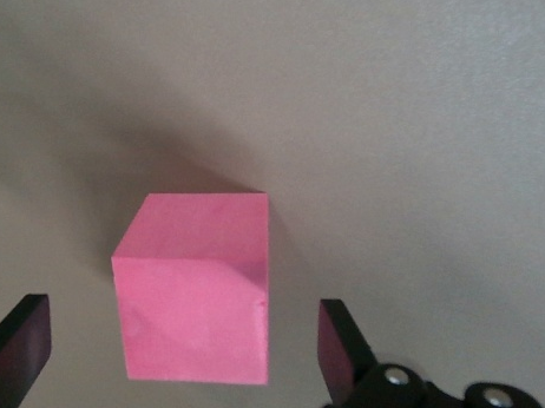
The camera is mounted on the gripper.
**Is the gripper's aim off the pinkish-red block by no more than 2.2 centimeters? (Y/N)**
Y

